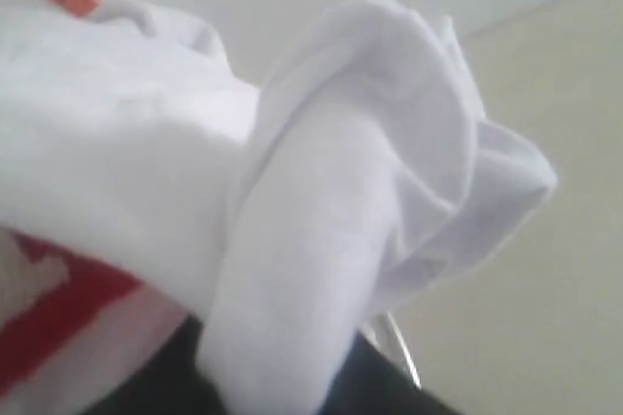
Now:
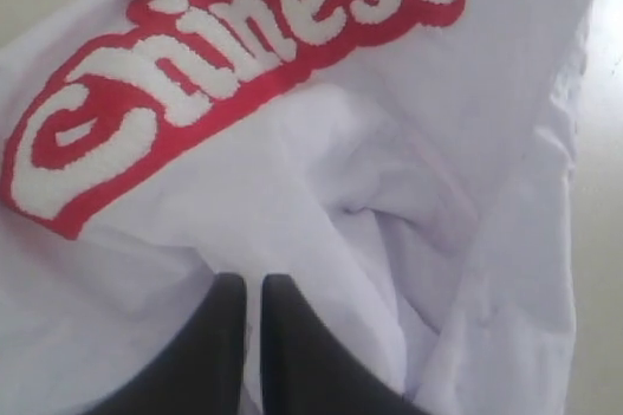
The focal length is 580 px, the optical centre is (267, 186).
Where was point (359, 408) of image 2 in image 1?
on the gripper
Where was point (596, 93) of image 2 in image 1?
out of view
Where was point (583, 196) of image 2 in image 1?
out of view
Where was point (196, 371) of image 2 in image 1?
on the gripper
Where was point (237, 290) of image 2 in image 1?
on the gripper
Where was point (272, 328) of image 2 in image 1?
on the gripper
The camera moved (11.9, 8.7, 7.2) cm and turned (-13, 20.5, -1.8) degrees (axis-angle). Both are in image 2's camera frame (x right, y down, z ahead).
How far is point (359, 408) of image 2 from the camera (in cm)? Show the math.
Match in image 1: it moves with the camera, so can't triangulate
Estimated depth ~ 6.7 cm
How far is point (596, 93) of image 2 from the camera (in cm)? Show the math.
Match in image 1: out of view, so can't triangulate
Estimated depth ~ 42.2 cm
